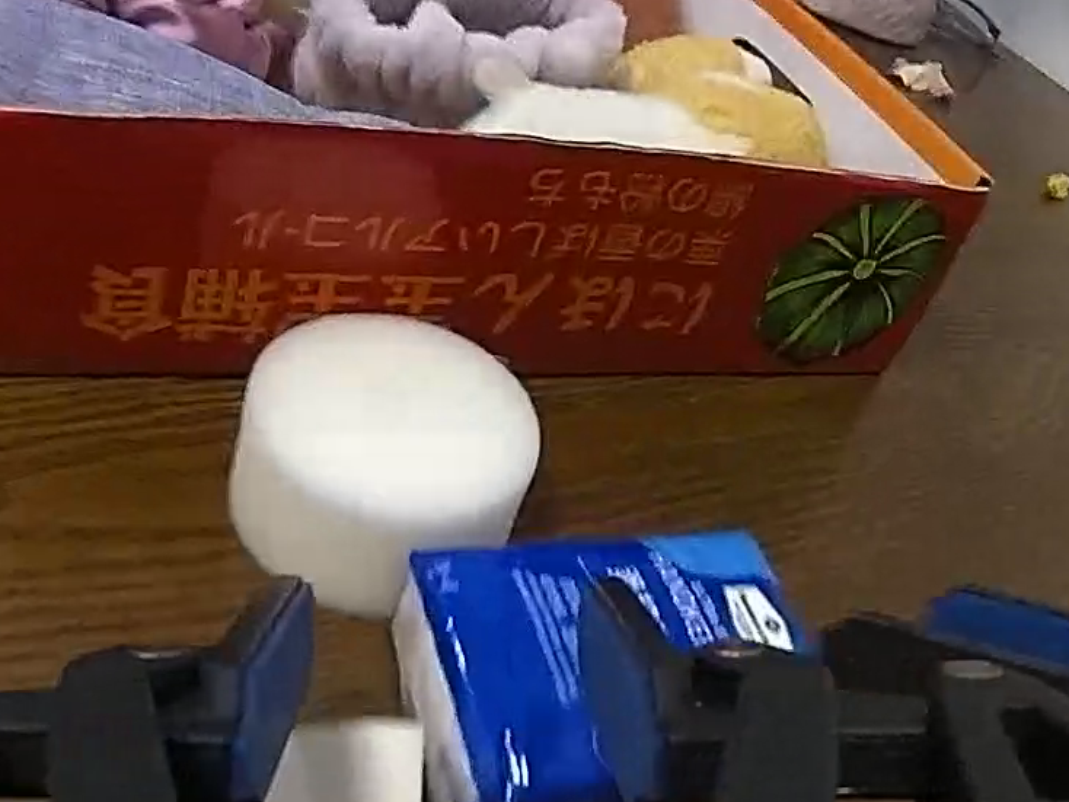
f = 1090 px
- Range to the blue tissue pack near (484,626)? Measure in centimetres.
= 18.2
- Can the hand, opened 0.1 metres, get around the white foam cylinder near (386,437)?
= Yes
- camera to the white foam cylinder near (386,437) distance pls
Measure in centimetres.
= 20.5
